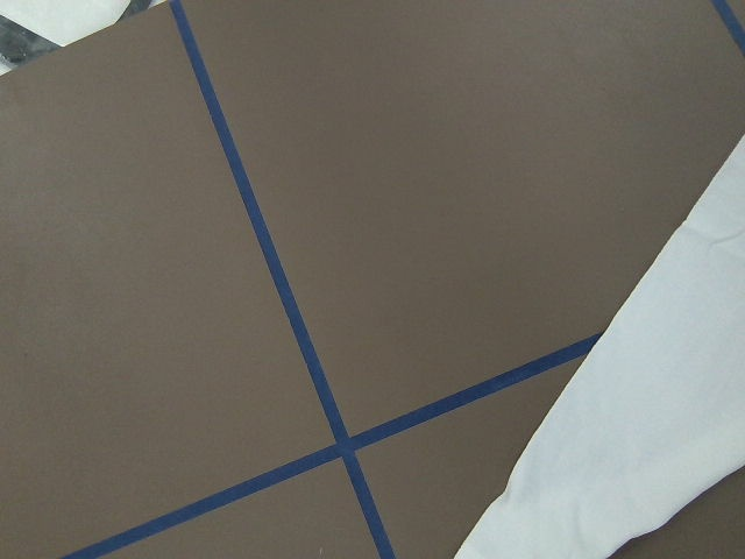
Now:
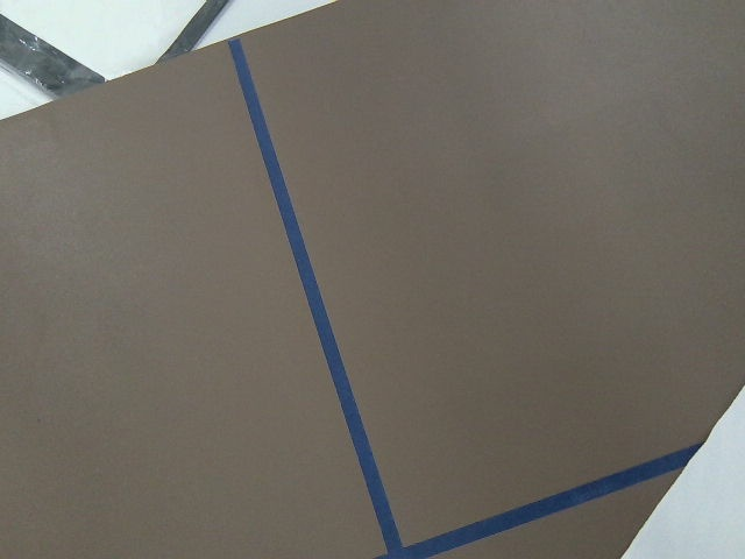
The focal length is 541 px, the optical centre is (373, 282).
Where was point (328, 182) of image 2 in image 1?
[268, 126]
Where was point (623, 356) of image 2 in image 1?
[533, 263]
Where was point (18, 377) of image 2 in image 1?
[4, 319]
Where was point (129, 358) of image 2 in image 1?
[101, 294]
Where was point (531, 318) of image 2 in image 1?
[452, 235]
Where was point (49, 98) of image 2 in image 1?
[10, 68]
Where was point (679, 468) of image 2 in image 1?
[583, 355]
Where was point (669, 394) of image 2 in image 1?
[575, 292]
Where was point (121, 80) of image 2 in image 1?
[74, 46]
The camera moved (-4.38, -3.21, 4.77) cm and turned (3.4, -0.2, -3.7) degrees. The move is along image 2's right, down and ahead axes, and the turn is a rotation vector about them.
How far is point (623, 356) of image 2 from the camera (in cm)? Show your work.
In image 1: (533, 263)
Lens distortion: small
With the camera's turn undone = (533, 263) rotated by (-3.4, 0.2, 3.7) degrees = (535, 306)
Parallax in x = 535 - 623 = -88 px
Pixels from centre = 535 - 373 = 162 px
Depth = (focal length * move right - pixels from centre * move ahead) / parallax = (541 * (-4.38) - 162 * 4.77) / (-88) = (-2369.58 - 772.74) / (-88) = -3142.32 / (-88) = 35.7 cm
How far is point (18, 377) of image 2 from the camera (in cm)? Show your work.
In image 1: (4, 319)
Lens distortion: small
With the camera's turn undone = (4, 319) rotated by (-3.4, 0.2, 3.7) degrees = (2, 327)
Parallax in y = 327 - 377 = -50 px
Pixels from centre = 327 - 282 = 45 px
Depth = (focal length * move down - pixels from centre * move ahead) / parallax = (541 * (-3.21) - 45 * 4.77) / (-50) = (-1736.61 - 214.65) / (-50) = -1951.26 / (-50) = 39.0 cm
